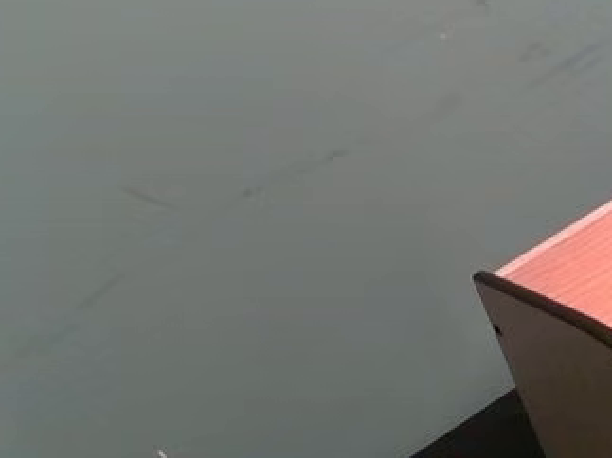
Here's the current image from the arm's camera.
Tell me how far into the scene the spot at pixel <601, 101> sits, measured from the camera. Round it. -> 0.42 meters
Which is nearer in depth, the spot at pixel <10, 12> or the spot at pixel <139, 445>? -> the spot at pixel <10, 12>
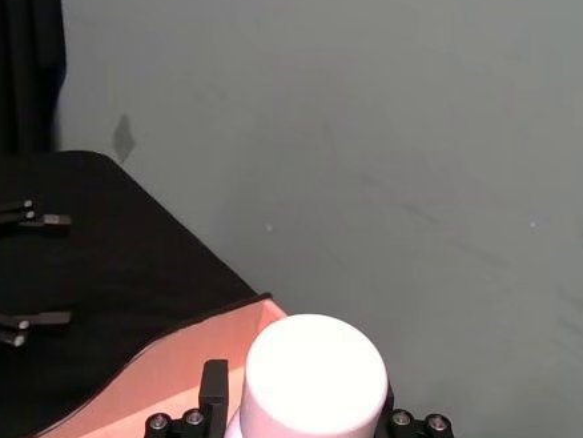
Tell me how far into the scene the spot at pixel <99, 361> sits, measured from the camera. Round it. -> 0.45 meters
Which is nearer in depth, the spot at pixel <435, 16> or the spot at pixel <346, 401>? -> the spot at pixel <346, 401>
